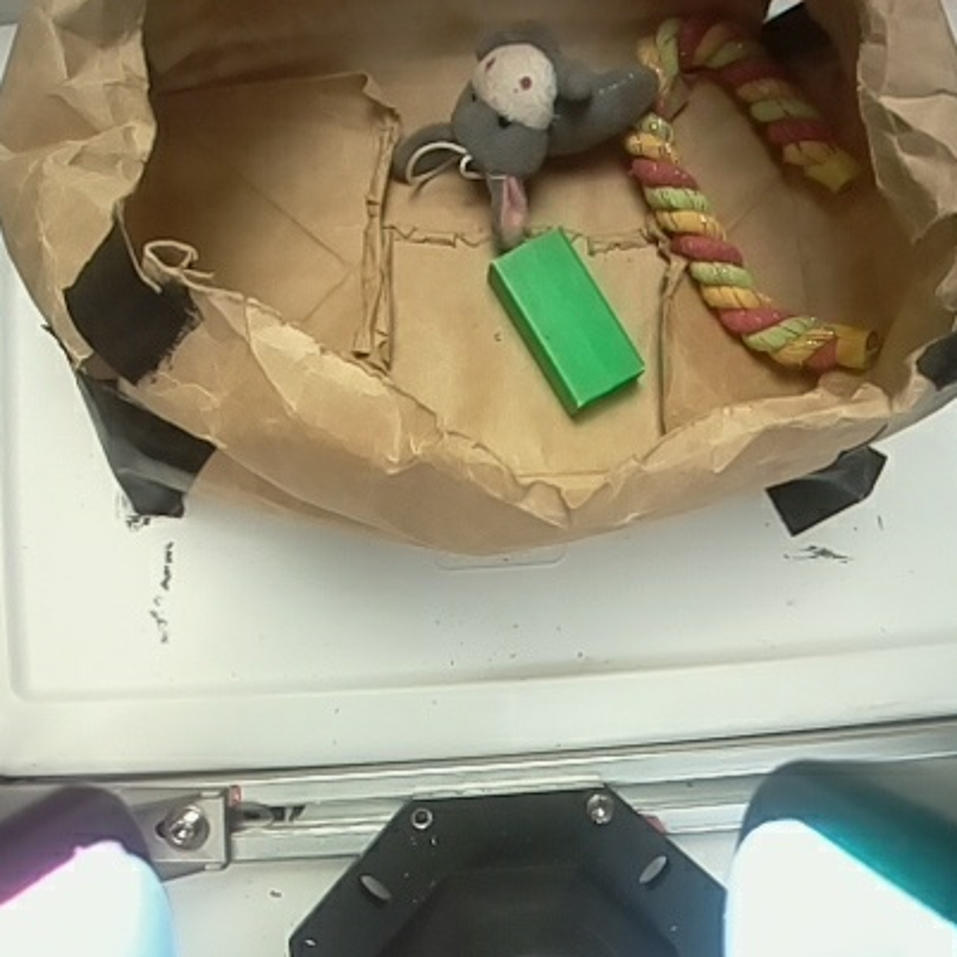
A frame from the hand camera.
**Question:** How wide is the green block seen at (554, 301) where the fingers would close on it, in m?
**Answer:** Something like 0.032 m.

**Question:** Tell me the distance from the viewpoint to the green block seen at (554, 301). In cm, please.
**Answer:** 27.7 cm or so.

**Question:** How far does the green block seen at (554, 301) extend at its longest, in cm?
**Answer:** close to 6.1 cm

